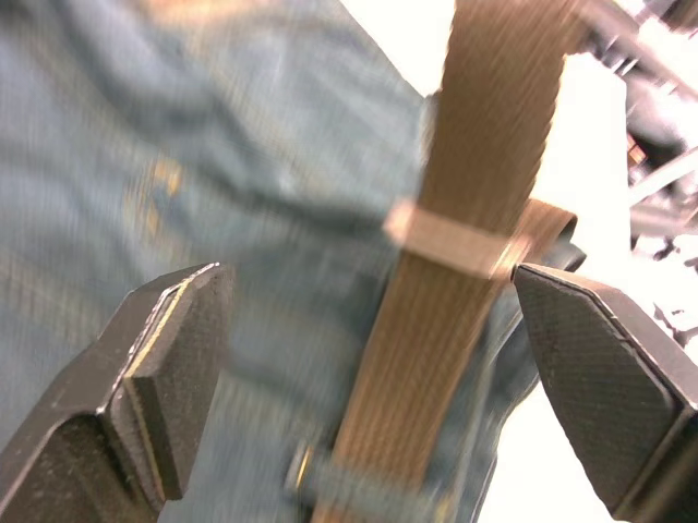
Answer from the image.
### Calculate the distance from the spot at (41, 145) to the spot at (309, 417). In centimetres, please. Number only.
15.9

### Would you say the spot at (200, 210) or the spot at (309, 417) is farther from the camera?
spot at (200, 210)

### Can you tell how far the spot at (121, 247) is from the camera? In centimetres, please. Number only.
17.1

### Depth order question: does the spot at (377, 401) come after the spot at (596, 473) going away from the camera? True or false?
true

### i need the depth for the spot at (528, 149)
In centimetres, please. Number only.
11.2

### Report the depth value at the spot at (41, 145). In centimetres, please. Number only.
18.0

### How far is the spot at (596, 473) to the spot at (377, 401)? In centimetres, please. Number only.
9.3

